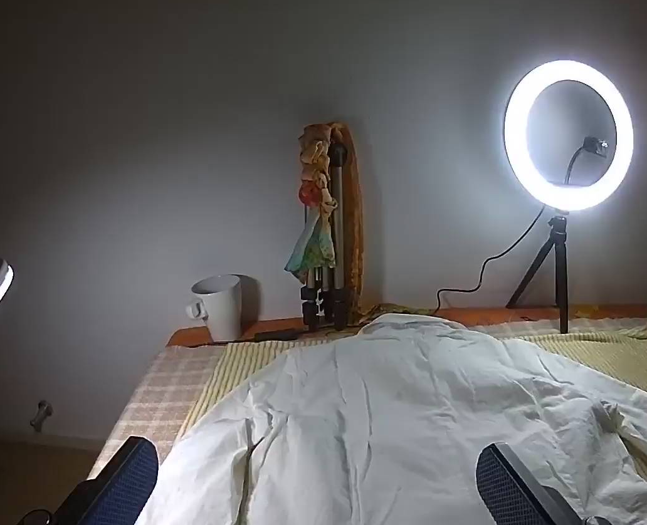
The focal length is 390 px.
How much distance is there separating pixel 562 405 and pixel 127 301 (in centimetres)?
75.7

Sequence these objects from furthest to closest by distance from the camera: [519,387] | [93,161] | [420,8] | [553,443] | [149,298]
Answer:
1. [149,298]
2. [93,161]
3. [420,8]
4. [519,387]
5. [553,443]

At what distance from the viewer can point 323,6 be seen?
20.43 inches

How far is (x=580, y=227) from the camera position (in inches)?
25.24

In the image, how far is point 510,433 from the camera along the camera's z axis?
36.6cm

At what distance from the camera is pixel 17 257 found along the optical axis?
65.6 centimetres

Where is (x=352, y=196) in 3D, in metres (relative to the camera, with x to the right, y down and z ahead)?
(0.045, -0.104, 0.594)

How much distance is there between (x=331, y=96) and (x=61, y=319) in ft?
2.357

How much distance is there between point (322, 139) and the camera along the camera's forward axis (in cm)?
53.9

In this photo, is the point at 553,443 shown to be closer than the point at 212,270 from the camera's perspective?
Yes

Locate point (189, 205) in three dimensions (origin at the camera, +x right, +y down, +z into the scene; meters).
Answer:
(-0.229, -0.103, 0.631)

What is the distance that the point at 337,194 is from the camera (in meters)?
0.576

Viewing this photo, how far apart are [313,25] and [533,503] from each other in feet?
2.105

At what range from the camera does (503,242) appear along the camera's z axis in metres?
0.648

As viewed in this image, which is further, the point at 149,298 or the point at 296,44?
the point at 149,298

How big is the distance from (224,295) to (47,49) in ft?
2.028

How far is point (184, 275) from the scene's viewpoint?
0.673 metres

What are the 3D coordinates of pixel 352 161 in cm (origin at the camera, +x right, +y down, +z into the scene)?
(4.5, -15.7, 57.9)

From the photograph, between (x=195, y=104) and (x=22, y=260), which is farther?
(x=22, y=260)

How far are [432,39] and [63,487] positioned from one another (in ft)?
4.183

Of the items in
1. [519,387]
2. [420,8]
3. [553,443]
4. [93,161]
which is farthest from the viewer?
[93,161]

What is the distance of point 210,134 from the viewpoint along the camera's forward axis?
1.940 feet

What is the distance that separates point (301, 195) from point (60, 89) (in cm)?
51.9
